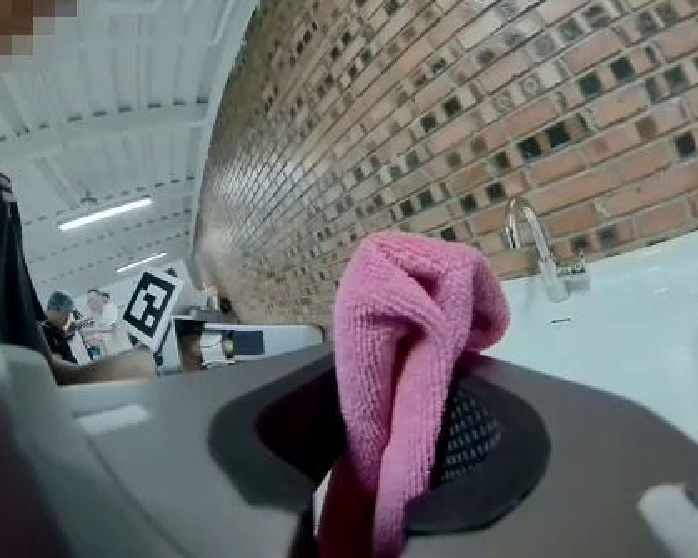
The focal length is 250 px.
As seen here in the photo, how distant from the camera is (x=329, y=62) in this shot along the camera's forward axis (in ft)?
2.26

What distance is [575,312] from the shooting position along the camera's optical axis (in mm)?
393

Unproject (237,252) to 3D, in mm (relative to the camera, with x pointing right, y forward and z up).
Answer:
(-1094, 2402, 230)

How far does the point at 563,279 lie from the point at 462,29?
0.62m

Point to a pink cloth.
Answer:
(407, 332)

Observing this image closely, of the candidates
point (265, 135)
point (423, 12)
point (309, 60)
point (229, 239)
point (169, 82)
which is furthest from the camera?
point (229, 239)

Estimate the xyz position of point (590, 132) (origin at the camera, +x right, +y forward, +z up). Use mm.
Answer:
(466, 296, 260)

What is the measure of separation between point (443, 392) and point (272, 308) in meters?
2.24

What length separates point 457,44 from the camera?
1.282 ft

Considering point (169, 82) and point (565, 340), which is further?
point (169, 82)

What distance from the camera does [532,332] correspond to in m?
0.45

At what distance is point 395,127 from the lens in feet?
2.07

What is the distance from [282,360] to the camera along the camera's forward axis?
90 millimetres

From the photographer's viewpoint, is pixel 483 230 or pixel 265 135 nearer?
pixel 483 230

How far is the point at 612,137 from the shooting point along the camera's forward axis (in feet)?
0.88

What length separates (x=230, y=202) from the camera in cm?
203.7

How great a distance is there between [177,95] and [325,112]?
2.04m

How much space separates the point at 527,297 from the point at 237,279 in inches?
112.78
